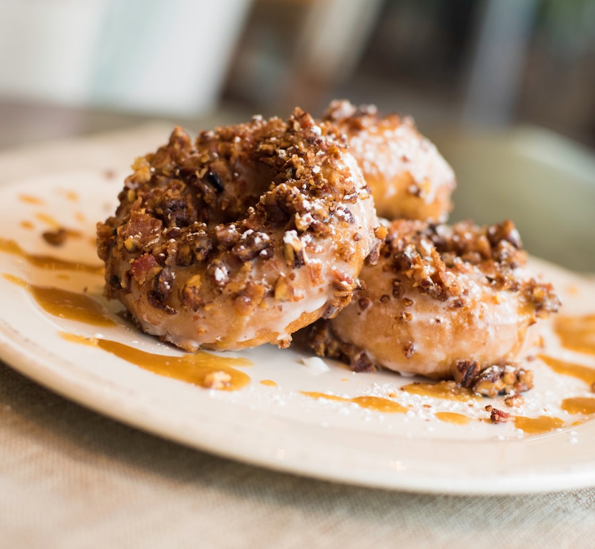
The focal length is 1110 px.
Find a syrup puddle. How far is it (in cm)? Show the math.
Pixel: (66, 304)
Edge pixels: (4, 276), (115, 322)
Size in the image = sqrt((115 - 4)**2 + (322 - 276)**2) = 120 px
Actual size ~ 3.7 cm
Distance from the camera = focal length * actual size / size in the image = 1110 * 3.7 / 120 = 34.2 cm
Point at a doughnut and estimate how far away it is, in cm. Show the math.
Pixel: (240, 235)
Edge pixels: (105, 279), (367, 191)
Size in the image = sqrt((367 - 105)**2 + (279 - 191)**2) = 276 px
Actual size ~ 8.3 cm
Distance from the camera = focal length * actual size / size in the image = 1110 * 8.3 / 276 = 33.4 cm
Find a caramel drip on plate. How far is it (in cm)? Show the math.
Pixel: (179, 365)
Edge pixels: (61, 335), (249, 380)
Size in the image = sqrt((249 - 61)**2 + (380 - 335)**2) = 193 px
Actual size ~ 5.6 cm
Distance from the camera = focal length * actual size / size in the image = 1110 * 5.6 / 193 = 32.2 cm
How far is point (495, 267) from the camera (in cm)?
37.9
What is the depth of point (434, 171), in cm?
42.8
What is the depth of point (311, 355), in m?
0.359
